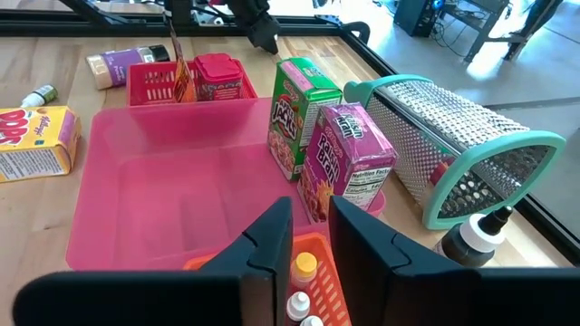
Own-frame vertical gripper shift toward the small white-capped bottle seen at 299,302 ... Down
axial distance tip to the grater ... 5.8 inches
the grater left-right relation to gripper ... Right
TCP advance needed to reach the small white-capped bottle seen at 299,302 ... 2.7 inches
left/right shift for the small white-capped bottle seen at 299,302 ... Left: 0.1 inches
